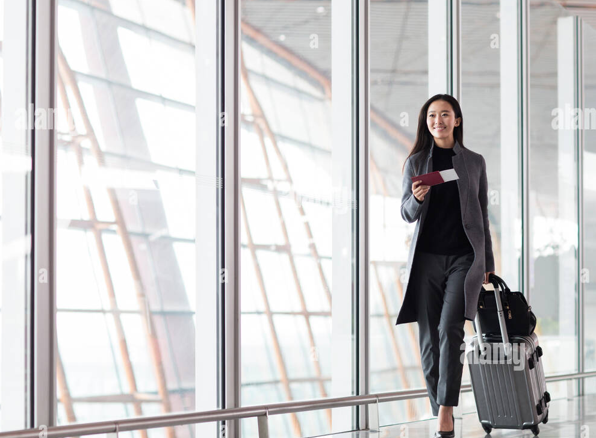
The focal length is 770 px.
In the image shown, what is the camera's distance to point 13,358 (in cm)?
286

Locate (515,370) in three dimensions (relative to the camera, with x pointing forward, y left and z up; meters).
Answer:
(3.59, -1.02, -0.71)

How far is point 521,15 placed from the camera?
6.40 m

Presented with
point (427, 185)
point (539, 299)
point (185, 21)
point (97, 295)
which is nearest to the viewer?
point (427, 185)

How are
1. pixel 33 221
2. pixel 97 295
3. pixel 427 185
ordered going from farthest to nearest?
pixel 97 295, pixel 427 185, pixel 33 221

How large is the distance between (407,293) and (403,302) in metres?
0.05

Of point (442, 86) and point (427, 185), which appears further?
point (442, 86)

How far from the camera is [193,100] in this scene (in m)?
9.29

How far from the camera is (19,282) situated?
9.43 ft

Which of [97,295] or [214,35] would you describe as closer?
[214,35]

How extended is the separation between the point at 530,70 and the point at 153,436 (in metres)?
7.56

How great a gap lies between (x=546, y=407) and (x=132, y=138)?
705 cm

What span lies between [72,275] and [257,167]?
2647 mm

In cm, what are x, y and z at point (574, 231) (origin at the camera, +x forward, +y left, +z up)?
(750, -271, -13)

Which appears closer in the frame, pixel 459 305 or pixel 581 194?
pixel 459 305

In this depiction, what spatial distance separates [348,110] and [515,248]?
2528 mm

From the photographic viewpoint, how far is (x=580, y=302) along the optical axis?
7237mm

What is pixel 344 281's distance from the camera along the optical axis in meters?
4.37

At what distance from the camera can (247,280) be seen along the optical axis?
34.1 feet

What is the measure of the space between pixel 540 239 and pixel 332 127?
3.55m

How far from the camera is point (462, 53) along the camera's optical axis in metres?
5.87

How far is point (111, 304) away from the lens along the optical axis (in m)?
9.41

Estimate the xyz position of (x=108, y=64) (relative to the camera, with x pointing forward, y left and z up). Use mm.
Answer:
(9493, 2321, 1895)
